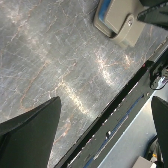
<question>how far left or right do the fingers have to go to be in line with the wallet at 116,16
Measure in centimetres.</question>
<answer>right by 1.5 cm</answer>
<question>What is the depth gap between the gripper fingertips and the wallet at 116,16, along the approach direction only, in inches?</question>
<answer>5.5 in</answer>
